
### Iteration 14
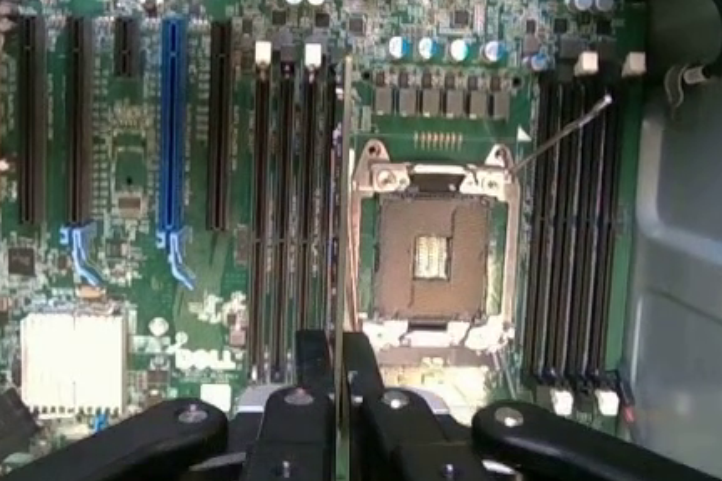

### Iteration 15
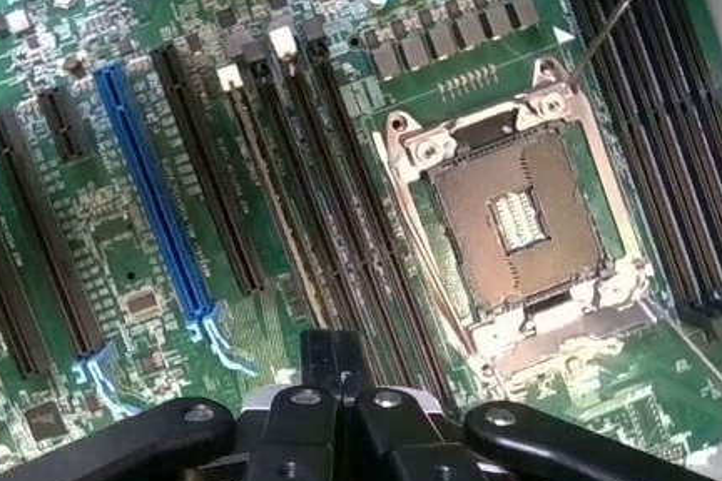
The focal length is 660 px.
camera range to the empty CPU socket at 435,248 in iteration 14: 293mm
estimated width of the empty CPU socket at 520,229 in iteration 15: 49mm
